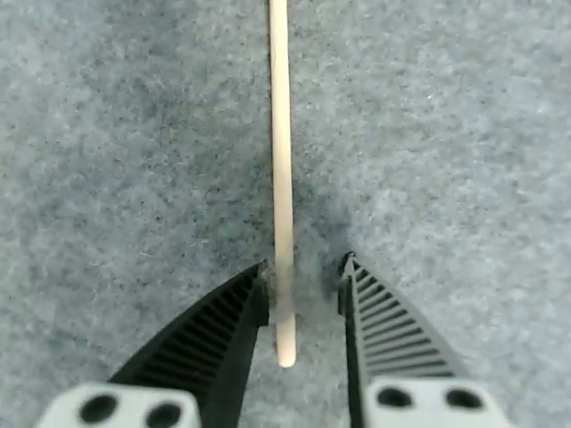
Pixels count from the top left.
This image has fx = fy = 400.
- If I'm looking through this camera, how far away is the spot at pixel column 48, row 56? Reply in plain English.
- Maybe 15.6 cm.
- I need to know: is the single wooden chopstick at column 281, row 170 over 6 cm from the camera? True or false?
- True
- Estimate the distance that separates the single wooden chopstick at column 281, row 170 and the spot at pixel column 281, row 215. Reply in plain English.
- It comes to 1.6 cm.
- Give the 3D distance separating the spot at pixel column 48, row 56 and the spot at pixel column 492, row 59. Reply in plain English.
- About 16.5 cm.
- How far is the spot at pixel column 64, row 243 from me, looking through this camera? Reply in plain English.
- That's 16.0 cm.
